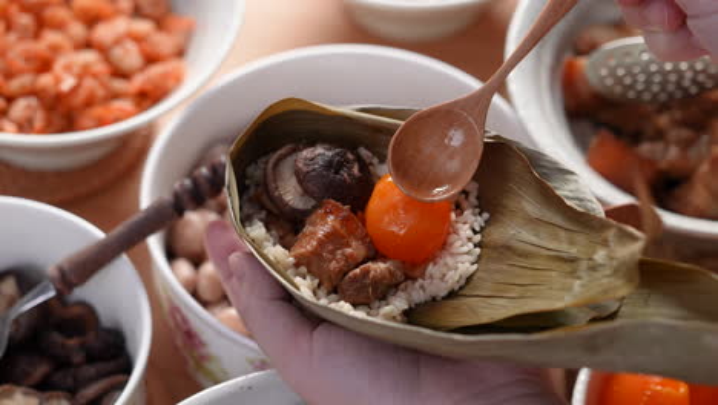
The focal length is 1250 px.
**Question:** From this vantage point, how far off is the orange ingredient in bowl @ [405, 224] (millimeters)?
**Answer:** 456 millimeters.

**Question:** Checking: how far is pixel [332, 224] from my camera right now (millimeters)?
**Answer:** 460 millimeters.

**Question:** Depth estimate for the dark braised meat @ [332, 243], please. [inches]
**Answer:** 18.0 inches.

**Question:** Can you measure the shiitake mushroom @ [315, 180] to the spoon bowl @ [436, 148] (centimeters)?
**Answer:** 4.7 centimeters.

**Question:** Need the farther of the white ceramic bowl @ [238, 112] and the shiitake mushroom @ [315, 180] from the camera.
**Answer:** The white ceramic bowl.

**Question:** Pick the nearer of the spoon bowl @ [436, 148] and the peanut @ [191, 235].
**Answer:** The spoon bowl.

